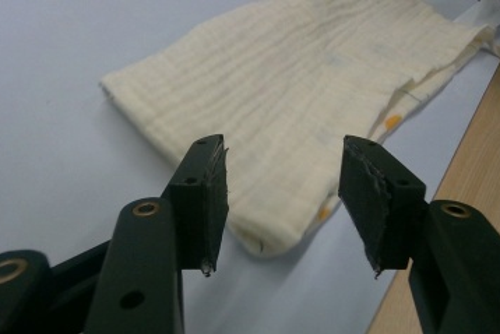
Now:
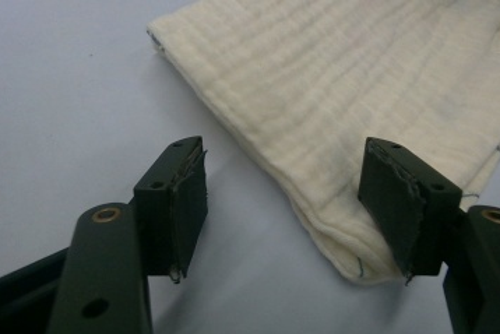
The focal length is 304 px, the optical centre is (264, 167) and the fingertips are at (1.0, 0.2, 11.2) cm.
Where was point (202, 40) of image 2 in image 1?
[143, 90]
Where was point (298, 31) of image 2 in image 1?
[216, 82]
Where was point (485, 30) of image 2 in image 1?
[354, 82]
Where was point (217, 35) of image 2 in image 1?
[154, 86]
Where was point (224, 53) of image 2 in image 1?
[159, 99]
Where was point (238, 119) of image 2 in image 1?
[171, 146]
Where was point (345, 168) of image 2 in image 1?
[253, 174]
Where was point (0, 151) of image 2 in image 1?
out of view
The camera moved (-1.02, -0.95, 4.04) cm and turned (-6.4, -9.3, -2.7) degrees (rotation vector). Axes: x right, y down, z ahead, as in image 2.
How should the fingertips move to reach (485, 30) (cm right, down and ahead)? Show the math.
Same point in image 1: (354, 82)
Lens distortion: small
Corrected for the turn = (354, 82) rotated by (6.4, 9.3, 2.7) degrees = (421, 43)
Parallax in x = 421 - 485 = -64 px
Pixels from centre = 421 - 264 = 157 px
Depth = (focal length * move right - pixels from centre * move ahead) / parallax = (304 * (-1.02) - 157 * 4.04) / (-64) = (-310.08 - 634.28) / (-64) = -944.36 / (-64) = 14.8 cm
Right of the camera ≈ 10.9 cm
Down from the camera ≈ -6.8 cm
Offset = (right, down, depth) - fingertips = (10.9, -6.8, 14.8) - (1.0, 0.2, 11.2) = (9.9, -7.0, 3.6) cm
Between the fingers? no
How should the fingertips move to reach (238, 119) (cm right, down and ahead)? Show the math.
Same point in image 1: (171, 146)
Lens distortion: small
Corrected for the turn = (171, 146) rotated by (6.4, 9.3, 2.7) degrees = (224, 110)
Parallax in x = 224 - 238 = -14 px
Pixels from centre = 224 - 264 = -40 px
Depth = (focal length * move right - pixels from centre * move ahead) / parallax = (304 * (-1.02) - (-40) * 4.04) / (-14) = (-310.08 - (-161.6)) / (-14) = -148.48 / (-14) = 10.6 cm
Right of the camera = (x - centre x) * depth / focal length = (238 - 264) * 10.6 / 304 = -0.9 cm
Down from the camera = (y - centre y) * depth / focal length = (119 - 167) * 10.6 / 304 = -1.7 cm
Offset = (right, down, depth) - fingertips = (-0.9, -1.7, 10.6) - (1.0, 0.2, 11.2) = (-1.9, -1.9, -0.6) cm
Between the fingers? no
